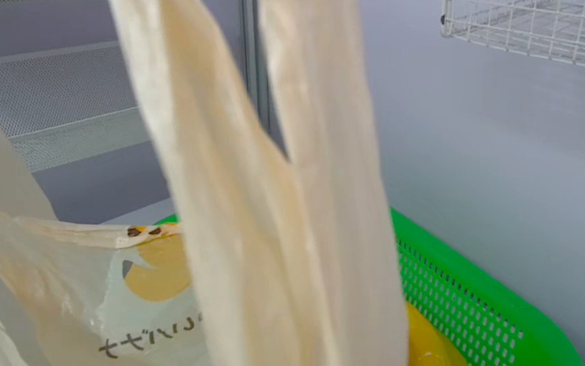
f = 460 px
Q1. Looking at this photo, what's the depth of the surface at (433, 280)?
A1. Roughly 44.7 centimeters.

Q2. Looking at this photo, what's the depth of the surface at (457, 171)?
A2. Roughly 51.6 centimeters.

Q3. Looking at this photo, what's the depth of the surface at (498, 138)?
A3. Roughly 46.2 centimeters.

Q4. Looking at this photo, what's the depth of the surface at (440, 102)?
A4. Roughly 51.0 centimeters.

